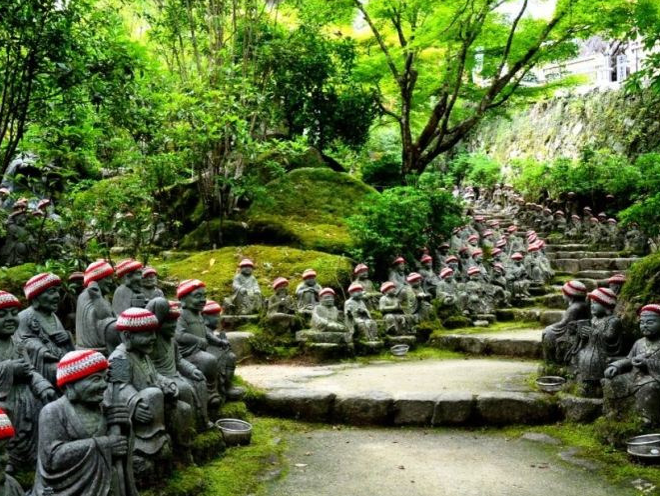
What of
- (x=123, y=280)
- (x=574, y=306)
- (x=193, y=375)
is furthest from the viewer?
(x=574, y=306)

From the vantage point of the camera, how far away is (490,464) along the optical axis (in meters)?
6.16

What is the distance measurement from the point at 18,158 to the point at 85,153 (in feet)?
39.3

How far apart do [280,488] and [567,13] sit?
47.8ft

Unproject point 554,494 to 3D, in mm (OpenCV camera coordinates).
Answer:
(2014, 2208, 5291)

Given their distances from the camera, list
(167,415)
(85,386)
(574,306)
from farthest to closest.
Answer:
(574,306), (167,415), (85,386)

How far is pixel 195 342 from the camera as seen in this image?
6.45 m

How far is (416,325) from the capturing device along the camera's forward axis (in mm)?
12908

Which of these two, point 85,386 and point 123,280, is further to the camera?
point 123,280

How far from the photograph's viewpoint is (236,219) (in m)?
15.8

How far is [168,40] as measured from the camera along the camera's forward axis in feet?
47.5

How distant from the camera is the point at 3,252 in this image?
11347 millimetres

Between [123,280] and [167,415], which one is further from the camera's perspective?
[123,280]

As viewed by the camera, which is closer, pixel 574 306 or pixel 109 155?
pixel 574 306

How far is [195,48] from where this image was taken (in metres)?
14.0

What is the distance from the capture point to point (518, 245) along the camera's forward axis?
1858 cm

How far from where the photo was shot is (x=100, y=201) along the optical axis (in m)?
9.51

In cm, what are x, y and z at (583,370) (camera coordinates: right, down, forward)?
(316, 152, 736)

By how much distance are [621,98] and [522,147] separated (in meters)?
6.04

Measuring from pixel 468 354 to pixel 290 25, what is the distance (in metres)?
11.6

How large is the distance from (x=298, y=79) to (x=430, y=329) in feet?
27.2

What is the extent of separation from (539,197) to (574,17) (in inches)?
388

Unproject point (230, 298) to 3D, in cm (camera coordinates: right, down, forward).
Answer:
(-200, 101, 1169)
